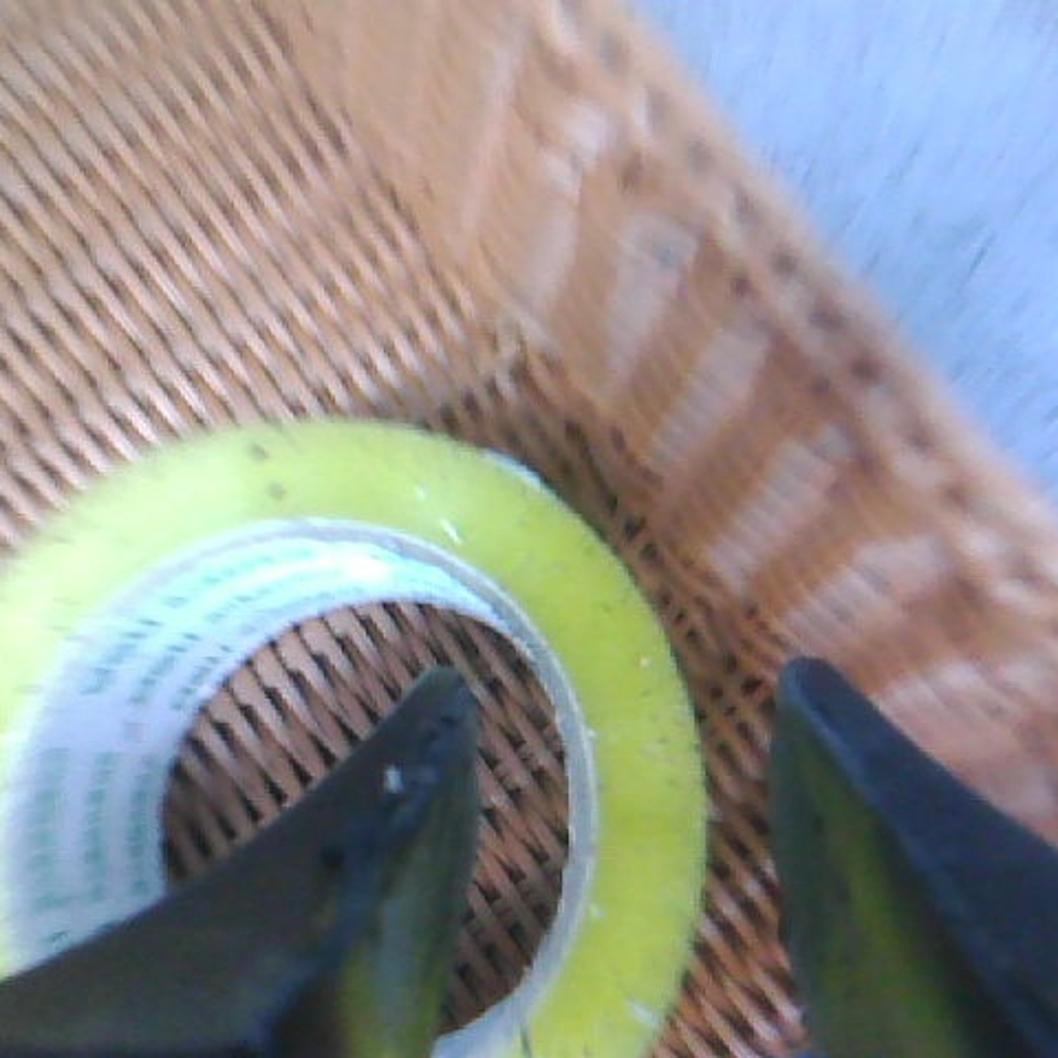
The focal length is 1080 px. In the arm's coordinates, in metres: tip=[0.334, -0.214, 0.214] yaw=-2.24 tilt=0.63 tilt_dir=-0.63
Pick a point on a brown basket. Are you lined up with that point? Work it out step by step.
Brown basket: at (468, 219)
Spot straight below the gripper: (613, 791)
Error right in the image ≈ -0.032 m
Error up in the image ≈ 0.108 m
Image right, in the arm's axes = (cos(yaw), sin(yaw)) = (cos(-2.24), sin(-2.24)) = (-0.620, -0.784)
Image up, in the arm's axes = (-sin(yaw), cos(yaw)) = (0.784, -0.620)
Move = error right × image right + error up × image up = -0.032 × (-0.620, -0.784) + 0.108 × (0.784, -0.620) = (0.105, -0.042) m
Goal = tip + move = (0.334, -0.214) + (0.105, -0.042) = (0.439, -0.256) m
Distance to move = √(0.105² + (-0.042)²) = 0.113 m
Lined up (within 0.02 m)? 0.113 ≥ 0.02, so no
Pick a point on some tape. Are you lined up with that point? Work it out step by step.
Tape: at (76, 673)
Spot straight below the gripper: (613, 791)
Error right in the image ≈ -0.078 m
Error up in the image ≈ 0.015 m
Image right, in the arm's axes = (cos(yaw), sin(yaw)) = (cos(-2.24), sin(-2.24)) = (-0.620, -0.784)
Image up, in the arm's axes = (-sin(yaw), cos(yaw)) = (0.784, -0.620)
Move = error right × image right + error up × image up = -0.078 × (-0.620, -0.784) + 0.015 × (0.784, -0.620) = (0.060, 0.052) m
Goal = tip + move = (0.334, -0.214) + (0.060, 0.052) = (0.394, -0.162) m
Distance to move = √(0.060² + 0.052²) = 0.079 m
Lined up (within 0.02 m)? 0.079 ≥ 0.02, so no
